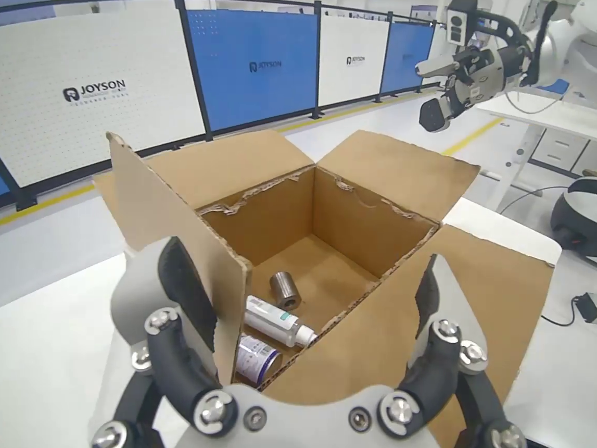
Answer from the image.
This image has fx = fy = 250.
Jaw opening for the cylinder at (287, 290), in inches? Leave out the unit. 1.6
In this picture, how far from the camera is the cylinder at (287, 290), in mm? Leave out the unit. 383
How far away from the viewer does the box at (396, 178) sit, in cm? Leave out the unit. 38.5
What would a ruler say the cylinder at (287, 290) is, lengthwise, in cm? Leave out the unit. 6.4
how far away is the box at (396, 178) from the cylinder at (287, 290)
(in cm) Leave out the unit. 24.3
